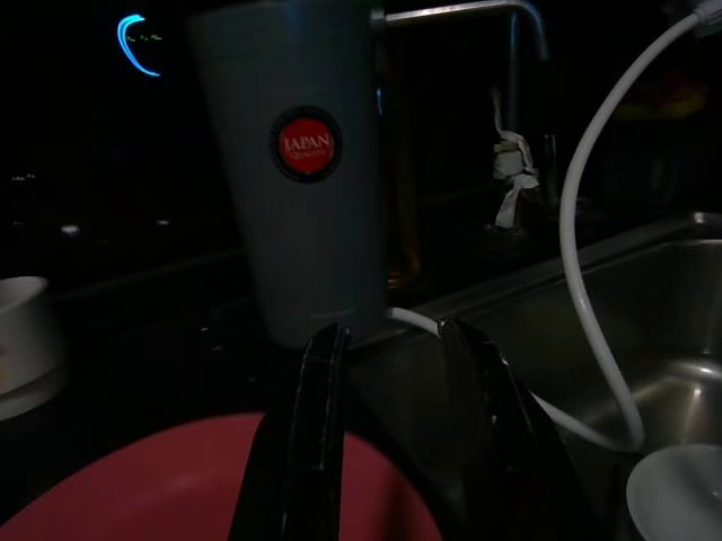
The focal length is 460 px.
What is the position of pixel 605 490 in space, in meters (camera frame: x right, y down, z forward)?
(0.248, 0.233, 0.472)

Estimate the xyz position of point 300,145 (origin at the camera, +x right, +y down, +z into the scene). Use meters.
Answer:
(-0.042, -0.078, 0.293)

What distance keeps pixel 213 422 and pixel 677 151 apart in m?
0.603

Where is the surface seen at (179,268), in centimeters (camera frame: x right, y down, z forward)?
(-17.4, 0.1, 42.5)

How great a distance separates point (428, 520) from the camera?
19.2 centimetres

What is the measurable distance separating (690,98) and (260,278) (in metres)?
0.553

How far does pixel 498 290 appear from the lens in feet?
1.541

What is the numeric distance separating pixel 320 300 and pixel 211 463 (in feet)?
0.446

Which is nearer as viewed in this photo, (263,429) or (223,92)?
(263,429)

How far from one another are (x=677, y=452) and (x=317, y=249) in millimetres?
475

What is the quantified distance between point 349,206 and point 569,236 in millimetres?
168

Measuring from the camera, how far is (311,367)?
8.6 cm

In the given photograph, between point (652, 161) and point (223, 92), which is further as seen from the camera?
point (652, 161)

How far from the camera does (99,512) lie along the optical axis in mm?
231

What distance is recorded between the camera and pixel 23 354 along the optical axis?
322mm

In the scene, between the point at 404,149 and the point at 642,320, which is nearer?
the point at 404,149

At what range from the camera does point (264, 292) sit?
35.5cm

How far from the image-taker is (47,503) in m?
0.226

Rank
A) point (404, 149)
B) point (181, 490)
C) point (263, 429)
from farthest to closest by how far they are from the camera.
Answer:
point (404, 149), point (181, 490), point (263, 429)

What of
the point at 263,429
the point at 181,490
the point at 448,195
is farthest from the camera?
the point at 448,195

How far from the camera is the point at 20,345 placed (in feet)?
1.052

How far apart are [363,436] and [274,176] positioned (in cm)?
17.4

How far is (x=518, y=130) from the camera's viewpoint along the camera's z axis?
0.488 metres
